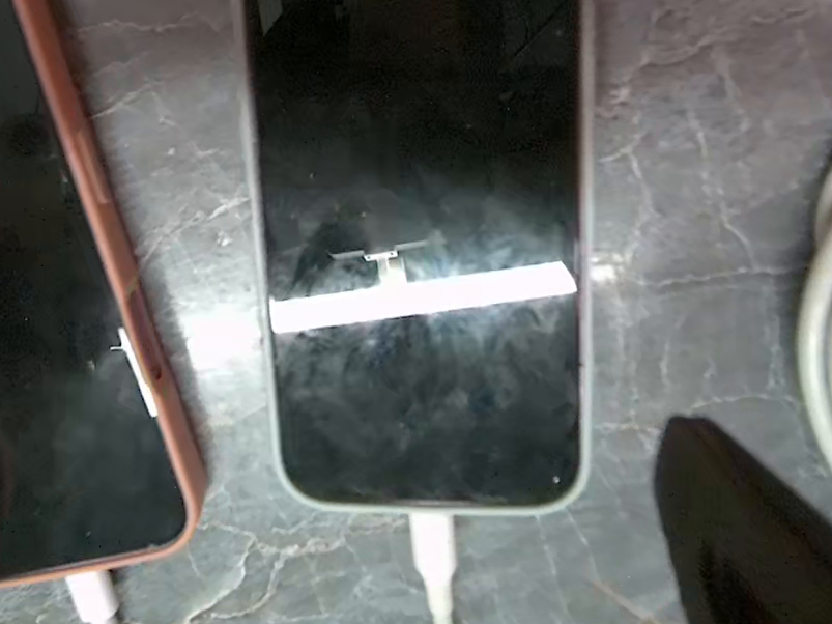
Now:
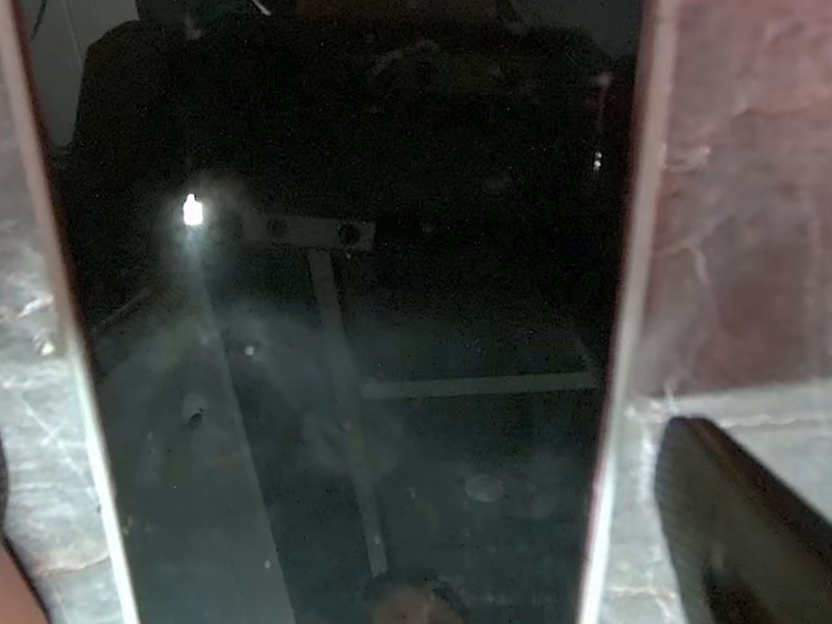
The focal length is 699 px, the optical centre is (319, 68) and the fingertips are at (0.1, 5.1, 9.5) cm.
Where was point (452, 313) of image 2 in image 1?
[487, 175]
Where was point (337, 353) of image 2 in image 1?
[416, 211]
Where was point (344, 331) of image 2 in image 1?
[420, 194]
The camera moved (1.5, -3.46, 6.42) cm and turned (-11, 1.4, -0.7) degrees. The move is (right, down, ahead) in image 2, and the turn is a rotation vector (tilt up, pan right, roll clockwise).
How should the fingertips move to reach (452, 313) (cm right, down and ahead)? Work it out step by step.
Same point in image 1: (487, 175)
Lens distortion: small
Corrected for the turn = (487, 175) rotated by (11, -1.4, 0.7) degrees = (467, 42)
Parallax in y = 42 - 313 = -271 px
Pixels from centre = 42 - 68 = -26 px
Depth = (focal length · move down - pixels from centre · move ahead) / parallax = (699 · (-3.46) - (-26) · 6.42) / (-271) = (-2418.54 - (-166.92)) / (-271) = -2251.62 / (-271) = 8.3 cm
Right of the camera ≈ 1.6 cm
Down from the camera ≈ 2.7 cm
From the fingertips = (right, down, depth) - fingertips = (1.6, 2.7, 8.3) - (0.1, 5.1, 9.5) = (1.5, -2.4, -1.2) cm
Would closing now pinch that exact spot? no
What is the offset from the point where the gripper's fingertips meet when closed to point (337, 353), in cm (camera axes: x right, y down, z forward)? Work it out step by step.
Same point in image 1: (416, 211)
Lens distortion: small
Corrected for the turn = (416, 211) rotated by (11, -1.4, 0.7) degrees = (396, 76)
Parallax in y = 76 - 353 = -277 px
Pixels from centre = 76 - 68 = 8 px
Depth = (focal length · move down - pixels from centre · move ahead) / parallax = (699 · (-3.46) - 8 · 6.42) / (-277) = (-2418.54 - 51.36) / (-277) = -2469.9 / (-277) = 8.9 cm
Right of the camera ≈ 0.2 cm
Down from the camera ≈ 3.4 cm
From the fingertips = (right, down, depth) - fingertips = (0.2, 3.4, 8.9) - (0.1, 5.1, 9.5) = (0.1, -1.7, -0.6) cm
Would closing now pinch that exact spot? maybe
